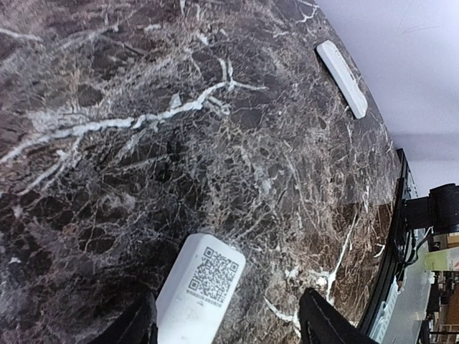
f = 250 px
Query: Determine whether the QR code is within 0.02 meters of the end-effector fingertips.
Result: no
